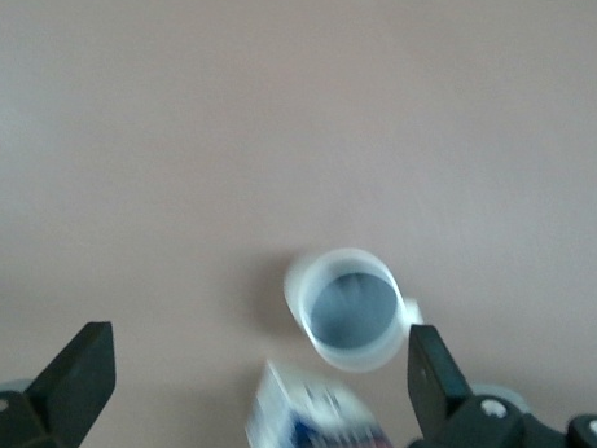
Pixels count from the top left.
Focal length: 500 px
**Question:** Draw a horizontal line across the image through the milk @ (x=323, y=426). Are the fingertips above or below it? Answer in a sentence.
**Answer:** In the image, the fingertips are above the milk @ (x=323, y=426).

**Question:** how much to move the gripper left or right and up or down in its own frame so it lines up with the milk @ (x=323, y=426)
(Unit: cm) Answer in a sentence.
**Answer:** To center the milk @ (x=323, y=426) on the tool axis, the gripper moves 3.3 cm right and 15.0 cm down.

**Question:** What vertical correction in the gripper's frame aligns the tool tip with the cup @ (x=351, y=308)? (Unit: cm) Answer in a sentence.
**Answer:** The TCP, moving up or down in the tool frame to center on the cup @ (x=351, y=308), needs to go 8.2 cm down.

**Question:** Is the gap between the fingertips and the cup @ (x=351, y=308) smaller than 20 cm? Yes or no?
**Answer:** No.

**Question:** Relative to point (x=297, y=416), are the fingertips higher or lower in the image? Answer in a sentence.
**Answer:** In the image, the fingertips appear higher than point (x=297, y=416).

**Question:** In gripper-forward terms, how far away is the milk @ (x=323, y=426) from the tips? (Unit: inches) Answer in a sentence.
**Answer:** The along-axis distance from the fingertips to the milk @ (x=323, y=426) works out to 7.8 in.

